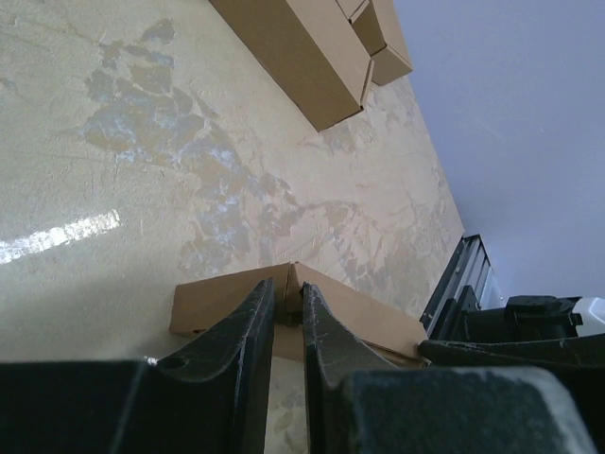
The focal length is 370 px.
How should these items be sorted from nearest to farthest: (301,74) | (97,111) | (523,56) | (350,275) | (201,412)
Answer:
(201,412)
(97,111)
(301,74)
(350,275)
(523,56)

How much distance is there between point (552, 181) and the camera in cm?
65.3

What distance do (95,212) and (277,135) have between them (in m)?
0.170

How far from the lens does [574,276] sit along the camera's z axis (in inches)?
26.99

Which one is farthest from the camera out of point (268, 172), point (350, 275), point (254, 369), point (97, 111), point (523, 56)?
point (523, 56)

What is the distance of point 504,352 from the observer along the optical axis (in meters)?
0.183

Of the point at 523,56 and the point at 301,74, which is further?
the point at 523,56

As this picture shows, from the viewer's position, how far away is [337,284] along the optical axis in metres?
0.170

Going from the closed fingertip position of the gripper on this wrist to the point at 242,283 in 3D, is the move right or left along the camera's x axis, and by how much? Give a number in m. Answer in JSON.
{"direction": "left", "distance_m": 0.022}

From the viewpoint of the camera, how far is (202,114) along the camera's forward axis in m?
0.249

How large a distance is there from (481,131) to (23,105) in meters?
0.701

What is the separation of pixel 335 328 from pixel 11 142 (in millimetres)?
161

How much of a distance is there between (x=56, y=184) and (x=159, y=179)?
53 millimetres

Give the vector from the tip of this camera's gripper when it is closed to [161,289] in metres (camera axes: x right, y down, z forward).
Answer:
(-0.069, 0.007, 0.045)

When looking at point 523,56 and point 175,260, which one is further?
point 523,56

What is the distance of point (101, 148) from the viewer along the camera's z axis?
0.187 m

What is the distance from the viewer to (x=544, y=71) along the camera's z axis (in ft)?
2.002

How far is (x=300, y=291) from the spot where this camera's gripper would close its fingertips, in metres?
0.005

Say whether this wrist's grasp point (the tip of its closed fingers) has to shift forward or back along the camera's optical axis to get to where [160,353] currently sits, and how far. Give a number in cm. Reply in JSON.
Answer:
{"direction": "forward", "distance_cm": 3.6}

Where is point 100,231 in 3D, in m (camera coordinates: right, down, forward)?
(-0.100, 0.001, 0.177)

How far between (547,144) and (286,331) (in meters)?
0.672

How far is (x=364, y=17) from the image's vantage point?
449 millimetres

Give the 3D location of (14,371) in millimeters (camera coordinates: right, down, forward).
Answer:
(-27, 13, 33)

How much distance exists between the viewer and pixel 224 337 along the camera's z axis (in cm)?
8.9

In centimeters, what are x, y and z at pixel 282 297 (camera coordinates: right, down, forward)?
(-1.1, 2.7, 15.0)

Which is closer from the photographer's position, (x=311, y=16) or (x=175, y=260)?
(x=175, y=260)

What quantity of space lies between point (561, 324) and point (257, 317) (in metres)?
0.445
